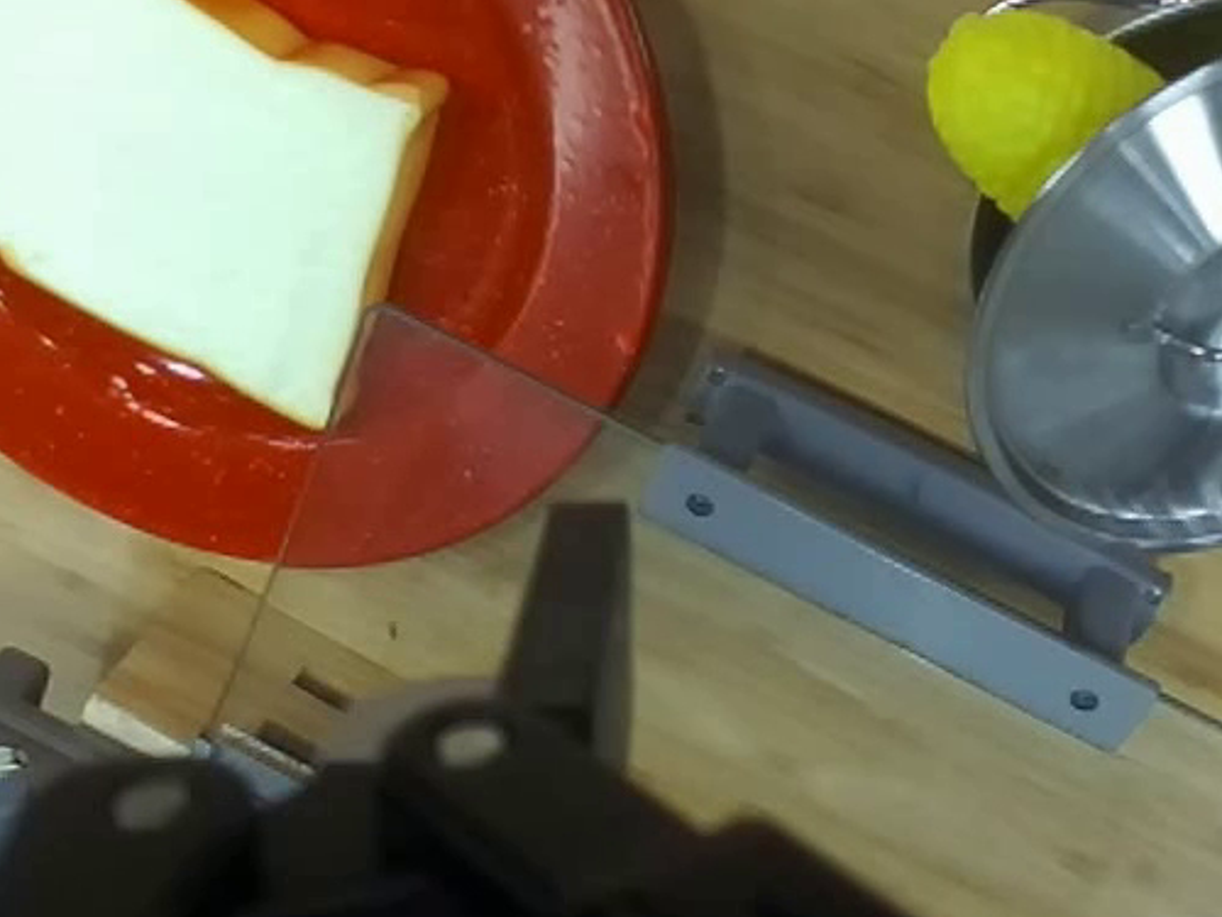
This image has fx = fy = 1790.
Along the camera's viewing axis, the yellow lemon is 0.330 m out.
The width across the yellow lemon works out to 0.034 m.
